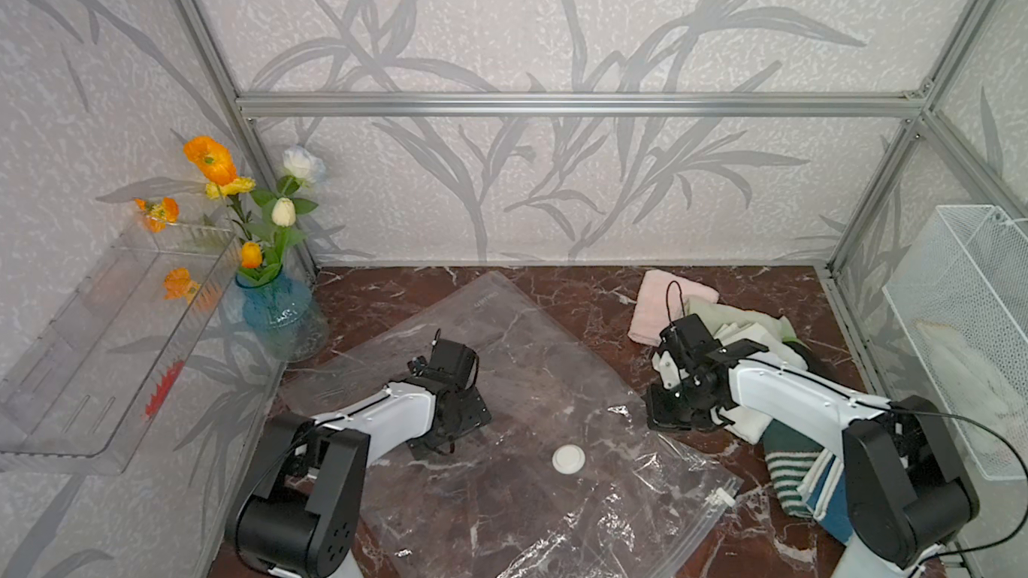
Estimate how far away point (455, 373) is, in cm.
79.1
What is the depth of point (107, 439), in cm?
55.9
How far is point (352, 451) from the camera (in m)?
0.488
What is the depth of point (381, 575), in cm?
82.8
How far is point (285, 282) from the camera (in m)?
0.973
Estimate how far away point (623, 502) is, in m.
0.862
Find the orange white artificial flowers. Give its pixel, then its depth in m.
(268, 216), 0.911 m
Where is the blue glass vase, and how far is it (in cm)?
(280, 313), 98.8 cm
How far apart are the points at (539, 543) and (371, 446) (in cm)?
42.7
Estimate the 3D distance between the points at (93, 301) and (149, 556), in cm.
37.3
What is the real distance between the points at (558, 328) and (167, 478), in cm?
68.2
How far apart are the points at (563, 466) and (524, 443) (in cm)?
8.8
